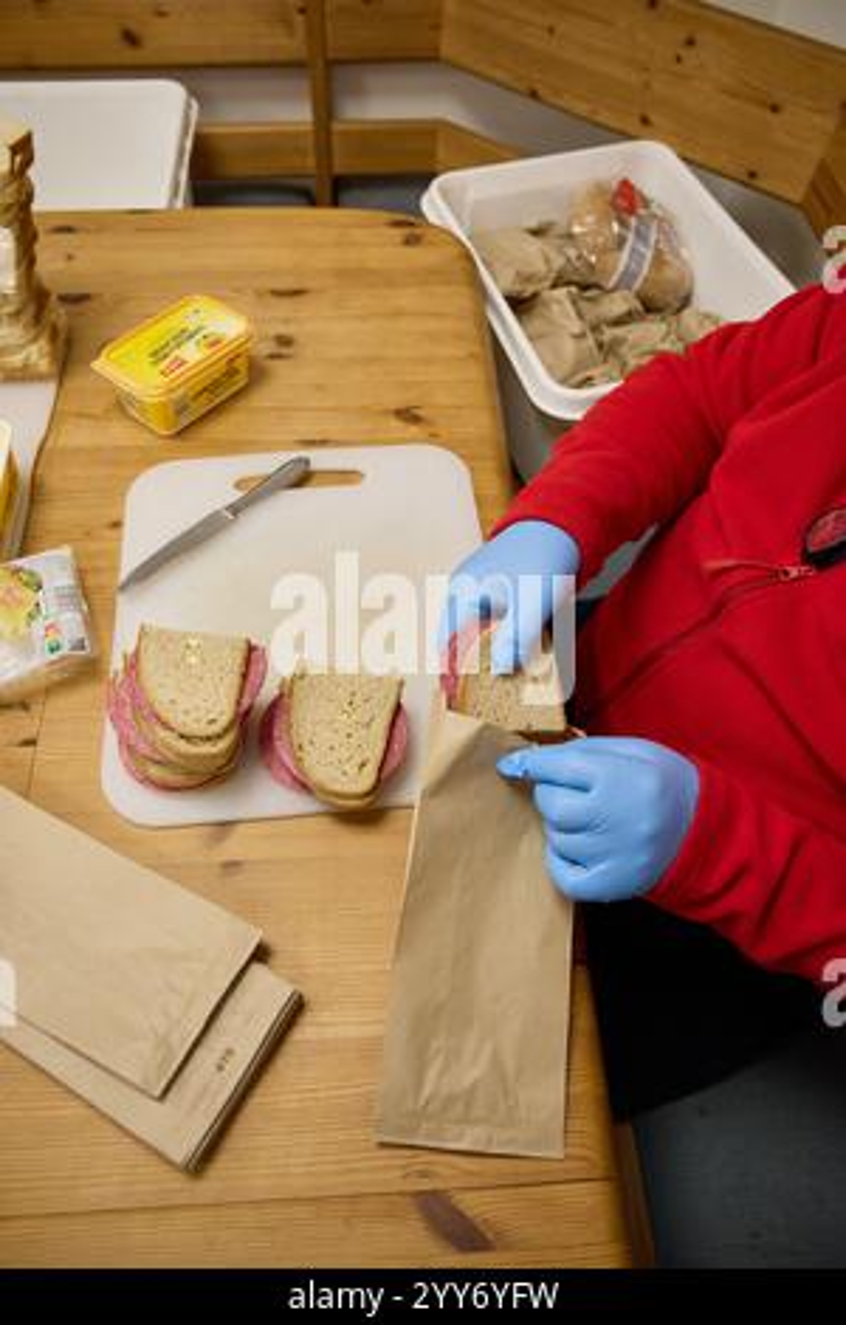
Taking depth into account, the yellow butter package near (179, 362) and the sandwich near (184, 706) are 330 millimetres apart.
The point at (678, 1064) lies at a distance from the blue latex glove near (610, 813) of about 328 millimetres.
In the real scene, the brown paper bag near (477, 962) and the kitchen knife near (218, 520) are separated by 399 millimetres, point to point.
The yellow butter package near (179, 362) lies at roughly 1039 millimetres from the camera.
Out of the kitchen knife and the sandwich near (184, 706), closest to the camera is the sandwich.
